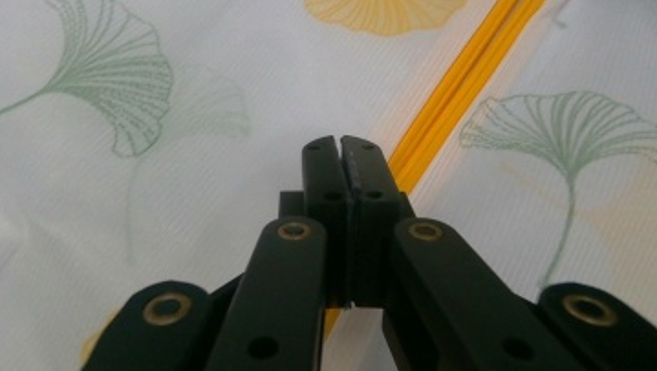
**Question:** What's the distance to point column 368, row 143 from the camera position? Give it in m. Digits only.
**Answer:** 0.098

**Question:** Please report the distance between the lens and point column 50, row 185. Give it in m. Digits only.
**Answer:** 0.099

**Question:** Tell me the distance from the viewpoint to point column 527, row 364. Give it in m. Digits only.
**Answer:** 0.045

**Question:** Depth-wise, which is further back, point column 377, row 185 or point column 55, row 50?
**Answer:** point column 55, row 50

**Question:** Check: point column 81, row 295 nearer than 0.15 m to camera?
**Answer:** Yes

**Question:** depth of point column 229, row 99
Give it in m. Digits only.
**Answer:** 0.114

